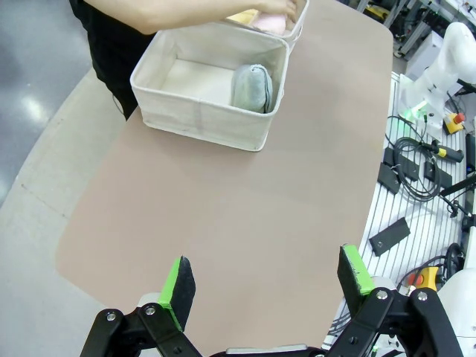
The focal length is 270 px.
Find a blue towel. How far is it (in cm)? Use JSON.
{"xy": [251, 85], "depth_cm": 47.0}
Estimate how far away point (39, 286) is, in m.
1.17
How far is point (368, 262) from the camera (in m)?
0.68
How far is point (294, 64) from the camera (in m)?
0.68
